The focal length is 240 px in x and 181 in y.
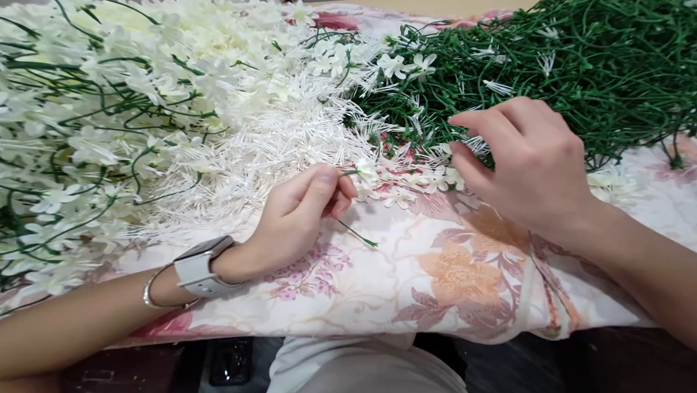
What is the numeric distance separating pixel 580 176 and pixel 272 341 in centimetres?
64.3

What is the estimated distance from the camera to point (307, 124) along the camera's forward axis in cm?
24.1

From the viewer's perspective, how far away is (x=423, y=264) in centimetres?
21.1

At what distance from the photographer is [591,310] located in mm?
195

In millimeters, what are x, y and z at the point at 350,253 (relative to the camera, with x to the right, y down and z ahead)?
(1, 68, 217)

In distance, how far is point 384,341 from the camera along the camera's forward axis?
1.163 feet

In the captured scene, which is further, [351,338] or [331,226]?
[351,338]

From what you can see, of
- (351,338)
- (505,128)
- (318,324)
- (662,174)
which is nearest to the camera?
(505,128)

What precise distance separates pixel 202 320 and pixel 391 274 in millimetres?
168

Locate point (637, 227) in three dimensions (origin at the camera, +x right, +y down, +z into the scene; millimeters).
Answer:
(191, 28, 164)

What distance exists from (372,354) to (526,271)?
289 millimetres

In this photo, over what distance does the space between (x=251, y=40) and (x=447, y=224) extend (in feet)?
1.116

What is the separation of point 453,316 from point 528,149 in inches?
6.79

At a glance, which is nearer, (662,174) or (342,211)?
(342,211)

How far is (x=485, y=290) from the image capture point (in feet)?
0.658

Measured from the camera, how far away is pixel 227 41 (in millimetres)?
298

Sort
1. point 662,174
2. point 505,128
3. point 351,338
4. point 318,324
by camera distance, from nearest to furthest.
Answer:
point 505,128 → point 318,324 → point 662,174 → point 351,338

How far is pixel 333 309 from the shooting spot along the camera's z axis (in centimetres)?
19.8

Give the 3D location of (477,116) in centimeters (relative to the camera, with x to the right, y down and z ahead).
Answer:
(8.4, -6.9, 16.1)

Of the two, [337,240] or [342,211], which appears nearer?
[342,211]

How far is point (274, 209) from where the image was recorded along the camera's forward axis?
0.529 feet

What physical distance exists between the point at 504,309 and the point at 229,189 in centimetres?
27.1

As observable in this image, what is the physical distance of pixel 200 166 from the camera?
0.204m
